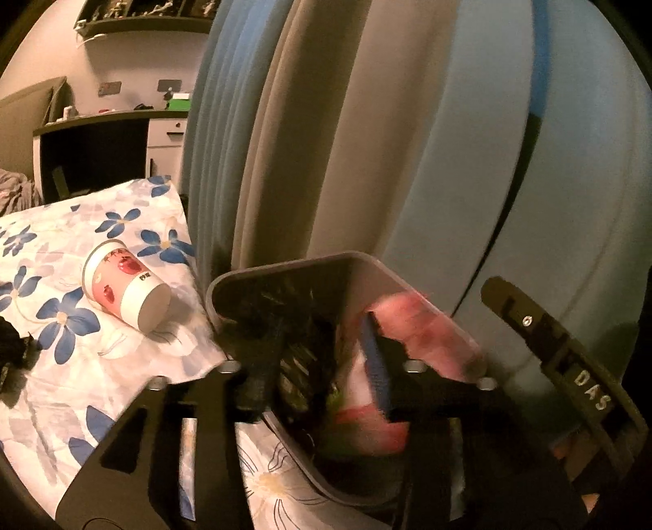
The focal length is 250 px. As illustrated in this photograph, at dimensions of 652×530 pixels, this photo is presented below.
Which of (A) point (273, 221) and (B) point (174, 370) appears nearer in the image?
(B) point (174, 370)

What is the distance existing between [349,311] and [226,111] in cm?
54.0

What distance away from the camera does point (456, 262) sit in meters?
0.254

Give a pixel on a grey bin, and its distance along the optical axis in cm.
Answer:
(285, 281), 27.2 cm

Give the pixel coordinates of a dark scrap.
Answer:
[14, 359]

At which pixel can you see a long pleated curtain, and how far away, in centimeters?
(367,143), 29.2 centimeters

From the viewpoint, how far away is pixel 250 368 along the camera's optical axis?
81mm

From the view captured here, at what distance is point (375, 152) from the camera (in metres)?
0.292

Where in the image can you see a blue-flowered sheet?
(102, 285)

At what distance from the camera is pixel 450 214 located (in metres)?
0.247

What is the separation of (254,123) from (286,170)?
13.7 centimetres

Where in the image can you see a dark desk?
[94,151]

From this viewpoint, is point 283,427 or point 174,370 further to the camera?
point 174,370

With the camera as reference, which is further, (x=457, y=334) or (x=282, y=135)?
(x=282, y=135)

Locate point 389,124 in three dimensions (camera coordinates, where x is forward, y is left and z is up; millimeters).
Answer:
(269, -82, 168)

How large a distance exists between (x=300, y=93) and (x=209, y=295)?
0.290 metres

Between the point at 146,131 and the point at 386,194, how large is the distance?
125.9 centimetres

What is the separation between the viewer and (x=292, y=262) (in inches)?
10.82

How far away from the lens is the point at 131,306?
156mm

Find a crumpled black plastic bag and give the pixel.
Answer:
(302, 326)

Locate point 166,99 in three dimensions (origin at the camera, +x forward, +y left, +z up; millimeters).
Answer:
(1158, 1052, 1073)

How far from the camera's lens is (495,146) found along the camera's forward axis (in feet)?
0.618

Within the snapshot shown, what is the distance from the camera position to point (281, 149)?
13.22 inches
